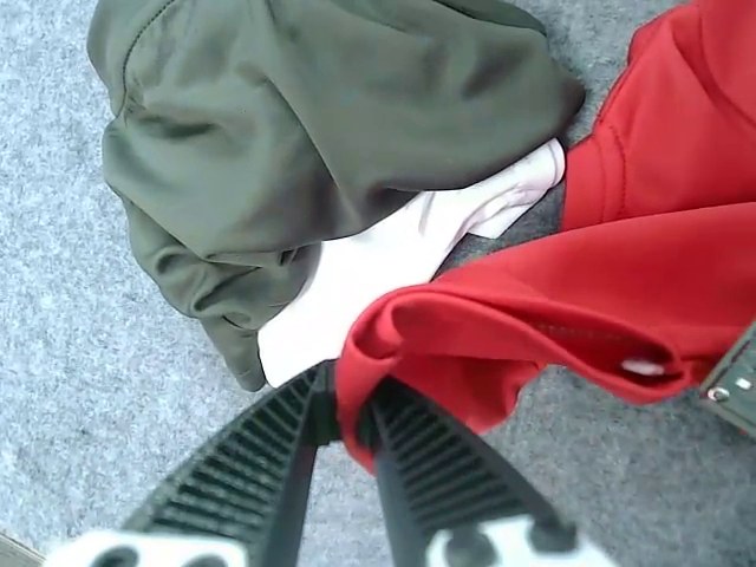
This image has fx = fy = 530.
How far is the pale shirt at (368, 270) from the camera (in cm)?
23.8
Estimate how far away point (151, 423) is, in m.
0.295
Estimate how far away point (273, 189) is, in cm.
20.1
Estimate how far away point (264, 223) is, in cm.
20.4
